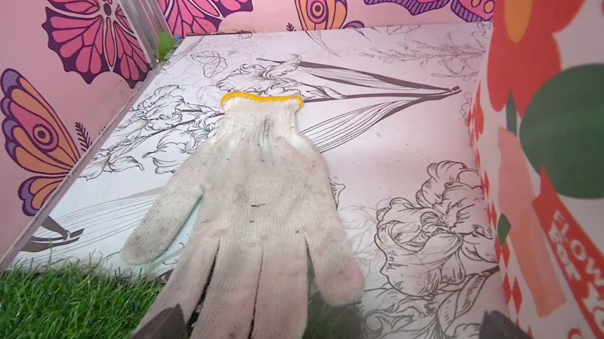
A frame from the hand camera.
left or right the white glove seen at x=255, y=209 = left
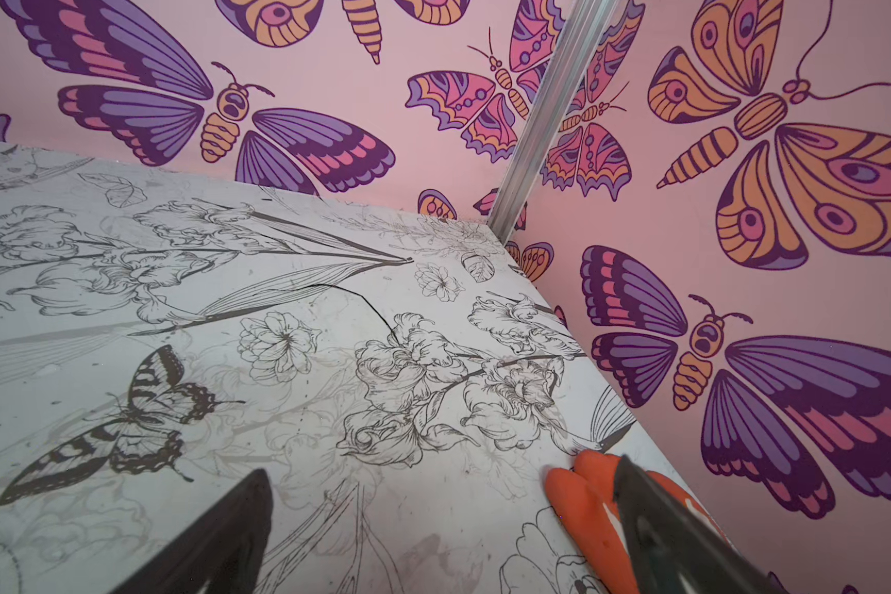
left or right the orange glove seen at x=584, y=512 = right
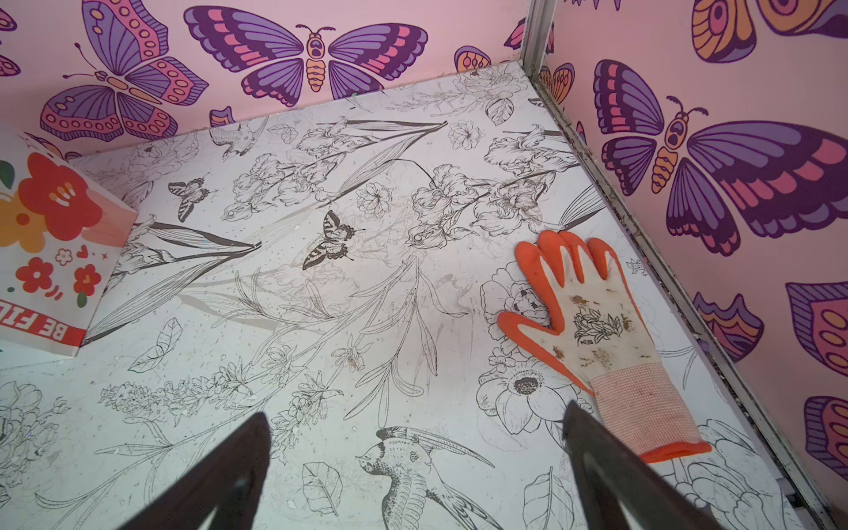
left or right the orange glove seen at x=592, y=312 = right
